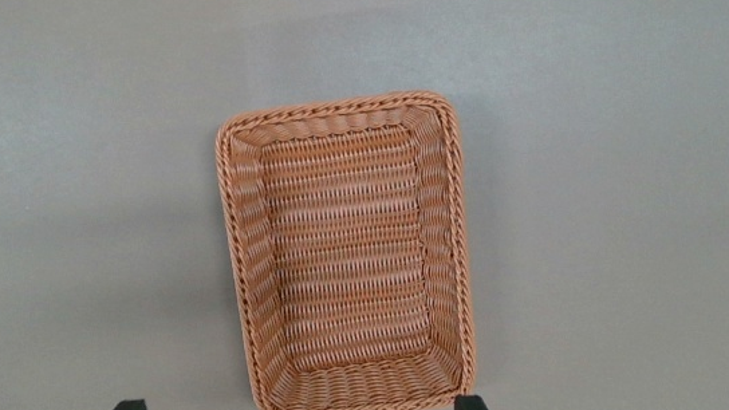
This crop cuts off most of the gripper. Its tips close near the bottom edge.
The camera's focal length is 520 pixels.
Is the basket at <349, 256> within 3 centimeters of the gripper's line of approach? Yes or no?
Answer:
No.
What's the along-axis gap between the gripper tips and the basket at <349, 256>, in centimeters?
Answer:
43.5
